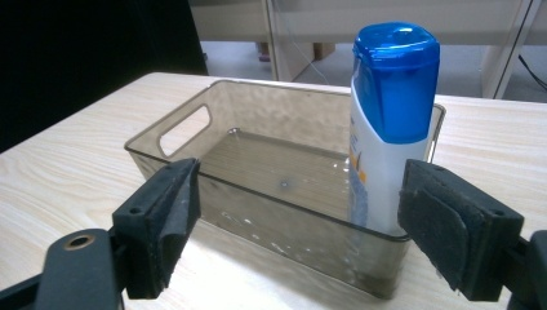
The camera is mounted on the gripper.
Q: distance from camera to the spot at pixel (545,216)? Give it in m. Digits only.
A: 0.235
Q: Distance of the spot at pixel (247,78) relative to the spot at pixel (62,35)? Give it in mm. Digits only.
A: 1416
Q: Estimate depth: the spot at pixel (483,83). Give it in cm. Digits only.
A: 161.5
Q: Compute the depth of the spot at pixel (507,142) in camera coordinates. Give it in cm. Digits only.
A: 30.9
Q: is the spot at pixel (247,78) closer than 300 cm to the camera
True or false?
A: true
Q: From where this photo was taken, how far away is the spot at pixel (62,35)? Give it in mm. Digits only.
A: 938
